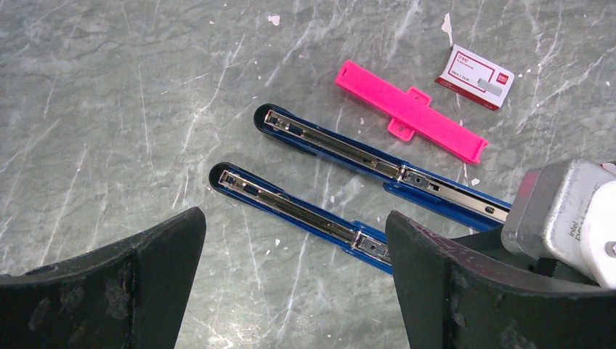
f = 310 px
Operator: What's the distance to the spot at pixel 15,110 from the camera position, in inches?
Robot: 11.9
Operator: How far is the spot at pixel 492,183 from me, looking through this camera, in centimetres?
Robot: 31.2
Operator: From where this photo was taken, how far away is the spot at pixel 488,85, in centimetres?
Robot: 30.7
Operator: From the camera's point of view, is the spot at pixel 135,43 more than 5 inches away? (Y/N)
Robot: Y.
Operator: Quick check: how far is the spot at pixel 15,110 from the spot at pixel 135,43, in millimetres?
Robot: 132
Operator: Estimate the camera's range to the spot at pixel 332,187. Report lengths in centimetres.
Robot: 30.7
